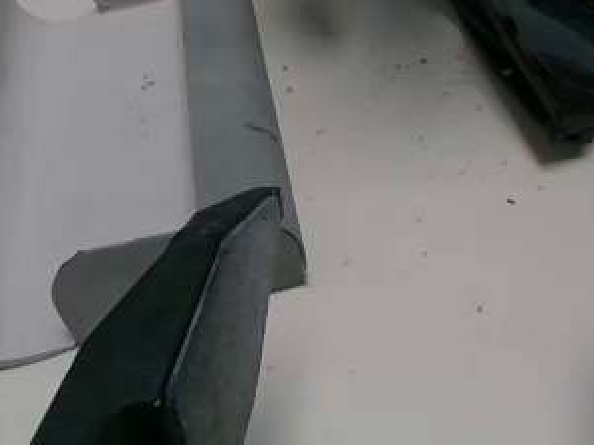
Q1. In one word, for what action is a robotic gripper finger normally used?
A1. Grasping

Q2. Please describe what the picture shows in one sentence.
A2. A dark, pointed gripper finger extends over a grey strip on a pale surface scattered with small dark specks, with a glossy black object at the upper right.

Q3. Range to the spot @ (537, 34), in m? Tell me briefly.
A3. 0.217 metres or so.

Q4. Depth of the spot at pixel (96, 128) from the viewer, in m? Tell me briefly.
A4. Depth: 0.255 metres.

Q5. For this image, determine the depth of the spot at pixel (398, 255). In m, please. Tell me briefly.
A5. Estimated at 0.194 metres.

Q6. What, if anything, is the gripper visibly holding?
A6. Nothing clearly held

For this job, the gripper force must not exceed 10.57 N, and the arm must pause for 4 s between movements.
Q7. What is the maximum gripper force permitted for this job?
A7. 10.57 N

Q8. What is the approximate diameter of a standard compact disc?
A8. A standard compact disc is approximately 12 centimetres in diameter.

